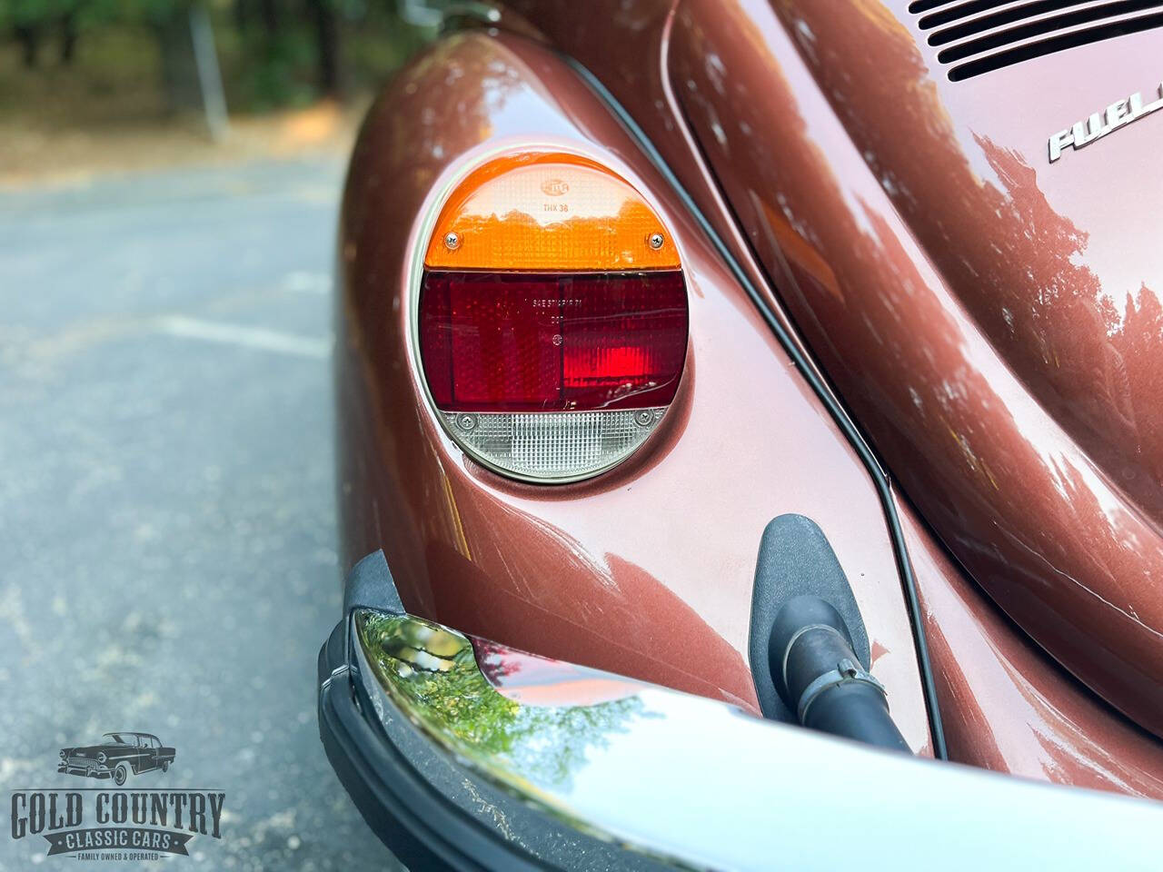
Looking through the camera, the red brake light lens seen at x=552, y=341 is about 89 cm away.
Looking through the camera, the surface at x=918, y=447 is about 89 cm away.
Looking through the camera, the orange turn signal lens seen at x=548, y=220 is about 87 cm away.
